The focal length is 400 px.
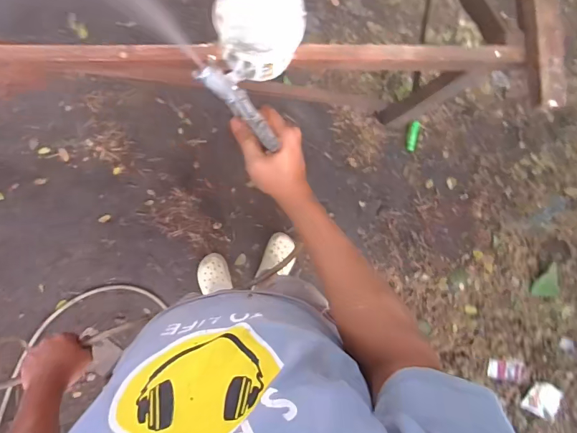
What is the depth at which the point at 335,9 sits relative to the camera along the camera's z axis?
1.450 metres

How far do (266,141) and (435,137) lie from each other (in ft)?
3.797

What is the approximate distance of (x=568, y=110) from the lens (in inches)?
57.07

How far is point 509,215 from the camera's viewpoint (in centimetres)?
147.1

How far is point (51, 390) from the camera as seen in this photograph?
1.882ft

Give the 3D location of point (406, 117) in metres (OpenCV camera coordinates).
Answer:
(0.409, -0.344, 1.386)

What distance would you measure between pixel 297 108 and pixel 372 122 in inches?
10.78

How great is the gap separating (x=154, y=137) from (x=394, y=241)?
0.905 metres

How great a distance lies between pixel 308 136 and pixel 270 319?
1128 millimetres

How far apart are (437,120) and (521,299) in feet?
2.357

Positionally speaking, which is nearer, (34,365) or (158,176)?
(34,365)

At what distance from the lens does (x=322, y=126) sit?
143.9 centimetres

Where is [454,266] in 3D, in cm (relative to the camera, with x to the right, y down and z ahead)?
(60.1, 18.2, 143.8)

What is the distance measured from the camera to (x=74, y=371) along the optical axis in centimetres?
62.3

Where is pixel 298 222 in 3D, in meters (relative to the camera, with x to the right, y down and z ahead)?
(0.013, 0.008, 0.489)

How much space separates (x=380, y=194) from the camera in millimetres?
1439

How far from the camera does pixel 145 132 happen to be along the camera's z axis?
1.362 meters

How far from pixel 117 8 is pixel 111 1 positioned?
2.7 cm

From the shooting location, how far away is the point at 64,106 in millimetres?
1338

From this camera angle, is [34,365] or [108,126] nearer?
[34,365]
